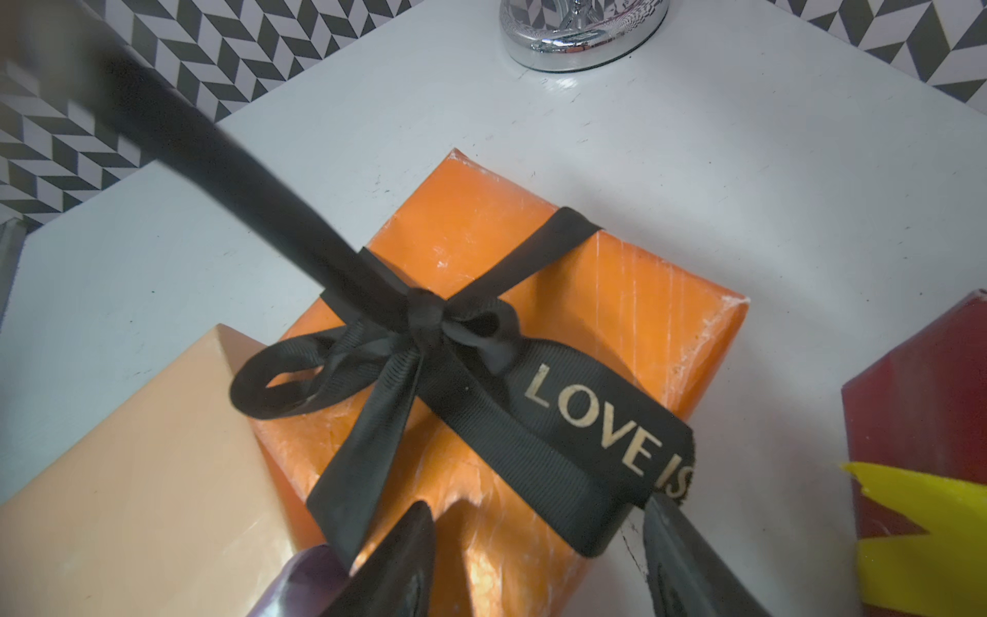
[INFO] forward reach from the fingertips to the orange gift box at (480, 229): 0.079 metres
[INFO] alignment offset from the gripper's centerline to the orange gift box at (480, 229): left 0.012 metres / up 0.054 metres
